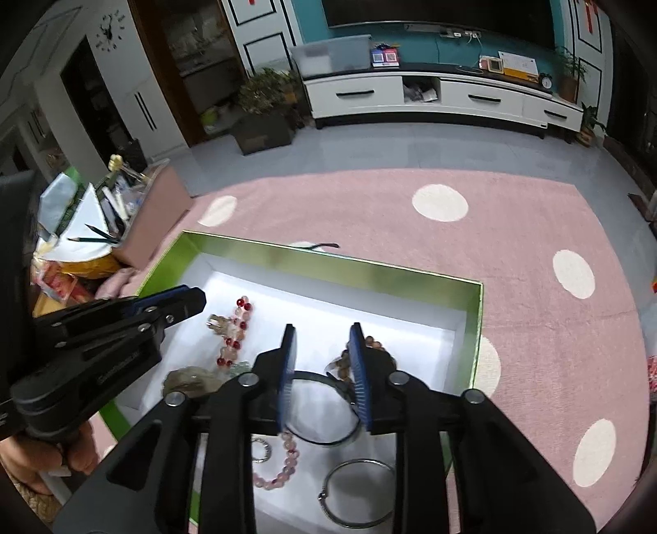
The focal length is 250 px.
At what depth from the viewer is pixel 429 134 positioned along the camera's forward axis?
1.279 meters

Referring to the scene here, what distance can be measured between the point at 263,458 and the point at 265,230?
0.261m

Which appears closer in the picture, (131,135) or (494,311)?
(494,311)

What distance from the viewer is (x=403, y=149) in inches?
47.79

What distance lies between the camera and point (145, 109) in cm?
173.0

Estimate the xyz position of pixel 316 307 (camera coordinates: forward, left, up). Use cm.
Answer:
(23.1, 0.7, -3.8)

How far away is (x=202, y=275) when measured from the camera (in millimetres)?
272

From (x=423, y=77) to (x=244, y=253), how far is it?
166.9cm

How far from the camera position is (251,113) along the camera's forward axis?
1.525m

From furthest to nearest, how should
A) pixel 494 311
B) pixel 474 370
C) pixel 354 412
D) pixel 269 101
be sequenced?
1. pixel 269 101
2. pixel 494 311
3. pixel 354 412
4. pixel 474 370

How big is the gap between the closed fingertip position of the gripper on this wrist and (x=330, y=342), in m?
0.084

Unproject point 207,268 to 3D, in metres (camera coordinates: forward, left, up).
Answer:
(0.276, 0.139, -0.002)

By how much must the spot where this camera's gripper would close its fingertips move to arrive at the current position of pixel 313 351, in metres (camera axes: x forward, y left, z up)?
(0.077, 0.011, -0.036)

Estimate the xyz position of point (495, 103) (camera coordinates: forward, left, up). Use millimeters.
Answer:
(1072, -1081, 1035)

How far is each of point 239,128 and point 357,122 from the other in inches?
31.05

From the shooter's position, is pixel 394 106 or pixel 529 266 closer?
pixel 529 266

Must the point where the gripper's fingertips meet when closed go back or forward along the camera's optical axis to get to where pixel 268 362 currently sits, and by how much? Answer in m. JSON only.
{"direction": "back", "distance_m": 0.039}

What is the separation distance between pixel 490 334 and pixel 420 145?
133.5 cm

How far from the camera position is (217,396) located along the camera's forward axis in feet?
0.219

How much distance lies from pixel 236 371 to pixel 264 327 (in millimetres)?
52

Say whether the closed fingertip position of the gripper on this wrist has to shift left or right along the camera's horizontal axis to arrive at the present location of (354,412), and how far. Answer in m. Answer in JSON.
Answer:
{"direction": "right", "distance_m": 0.021}

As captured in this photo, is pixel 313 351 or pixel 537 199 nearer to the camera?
pixel 313 351

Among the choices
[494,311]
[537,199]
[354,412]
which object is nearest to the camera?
[354,412]

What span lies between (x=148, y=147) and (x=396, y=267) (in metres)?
3.182

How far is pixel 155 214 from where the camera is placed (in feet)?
1.121

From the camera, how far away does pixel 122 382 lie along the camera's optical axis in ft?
0.226

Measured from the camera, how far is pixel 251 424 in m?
0.062
